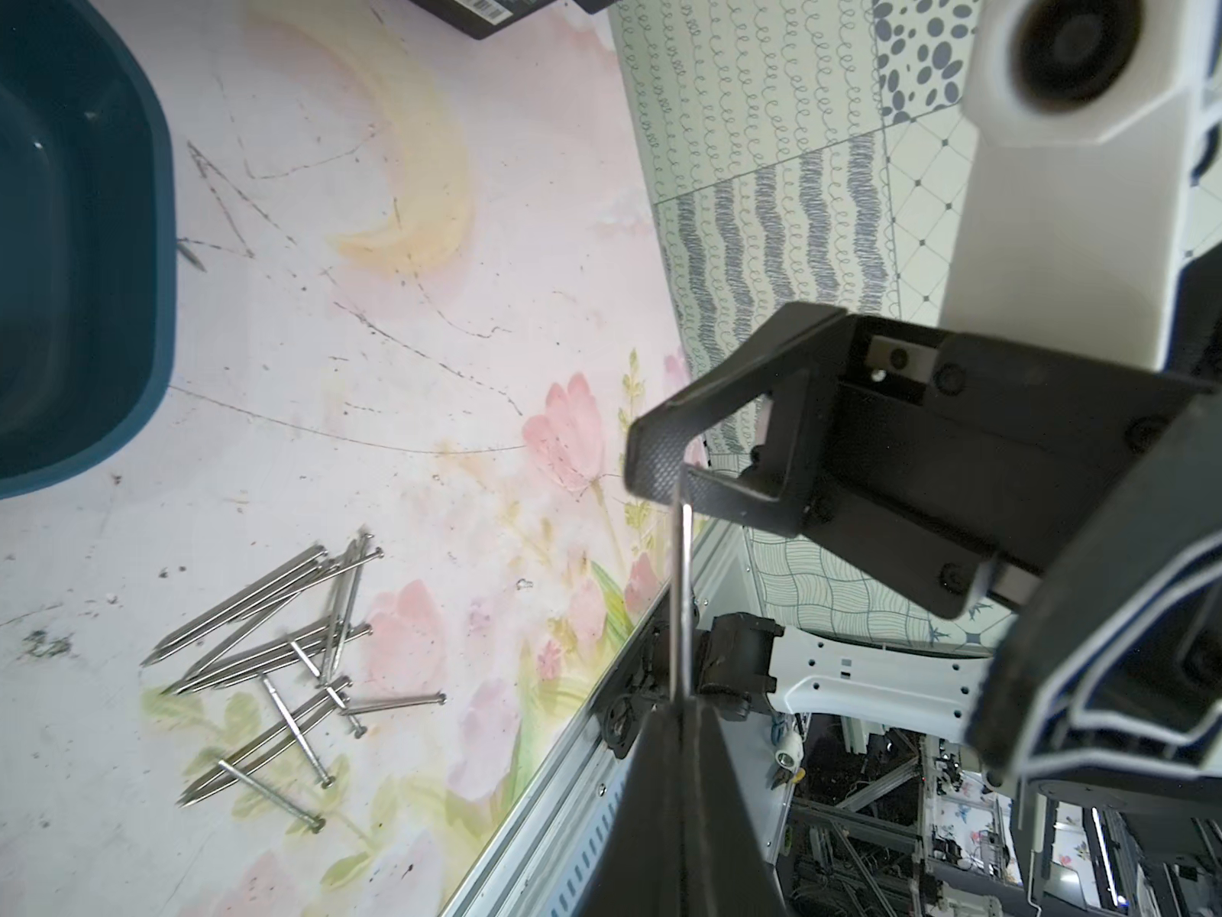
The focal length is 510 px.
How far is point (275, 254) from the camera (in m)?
0.273
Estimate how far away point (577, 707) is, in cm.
46.7
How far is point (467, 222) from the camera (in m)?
0.384
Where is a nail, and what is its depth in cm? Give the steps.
Pixel: (267, 791)
Edges: (218, 765), (323, 828)
Size in the image = √((323 - 218)² + (828 - 765)²) = 122 px
Actual size ≈ 6.5 cm
Depth = focal length × actual size / size in the image = 510 × 6.5 / 122 = 27.2 cm
